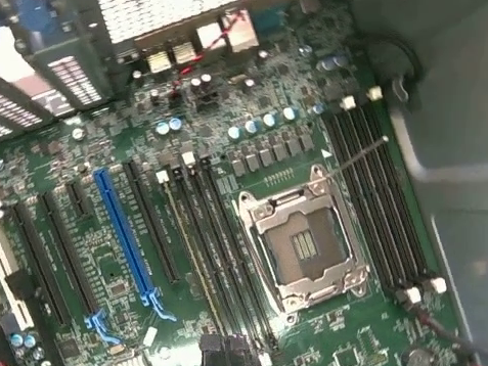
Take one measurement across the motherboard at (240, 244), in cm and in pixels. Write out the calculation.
Real size ~ 30.8 cm
Edge pixels: (6, 338), (407, 178)
Apparent size = sqrt((407 - 6)**2 + (338 - 178)**2) = 432 px
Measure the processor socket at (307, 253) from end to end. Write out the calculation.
Real size ~ 8.3 cm
Edge pixels: (285, 192), (324, 300)
Apparent size = sqrt((324 - 285)**2 + (300 - 192)**2) = 115 px
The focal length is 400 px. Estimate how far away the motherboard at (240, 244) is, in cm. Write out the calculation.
Depth = focal length * real size / apparent size = 400 * 30.8 / 432 = 28.5 cm
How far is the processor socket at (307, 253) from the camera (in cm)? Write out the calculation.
Depth = focal length * real size / apparent size = 400 * 8.3 / 115 = 28.9 cm
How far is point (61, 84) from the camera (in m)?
0.213
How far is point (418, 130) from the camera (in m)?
0.276
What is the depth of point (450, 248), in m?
0.284
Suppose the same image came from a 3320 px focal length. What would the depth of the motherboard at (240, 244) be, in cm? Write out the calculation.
Depth = focal length * real size / apparent size = 3320 * 30.8 / 432 = 236.7 cm
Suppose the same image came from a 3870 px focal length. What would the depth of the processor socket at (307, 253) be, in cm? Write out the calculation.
Depth = focal length * real size / apparent size = 3870 * 8.3 / 115 = 279.3 cm
